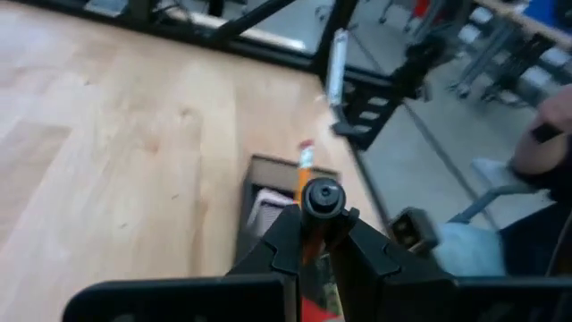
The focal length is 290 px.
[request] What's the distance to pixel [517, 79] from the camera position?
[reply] Roughly 11.2 ft from the viewpoint.
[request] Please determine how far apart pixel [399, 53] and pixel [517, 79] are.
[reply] I'd say 4.7 ft.
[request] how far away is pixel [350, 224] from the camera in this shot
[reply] Roughly 0.3 ft.
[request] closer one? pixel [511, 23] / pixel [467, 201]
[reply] Pixel [467, 201] is nearer.
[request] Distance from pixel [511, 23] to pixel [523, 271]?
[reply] Around 12.2 ft.
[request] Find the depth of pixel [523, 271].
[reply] I'd estimate 1.9 ft.
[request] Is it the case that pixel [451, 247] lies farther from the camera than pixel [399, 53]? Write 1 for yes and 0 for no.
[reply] 0
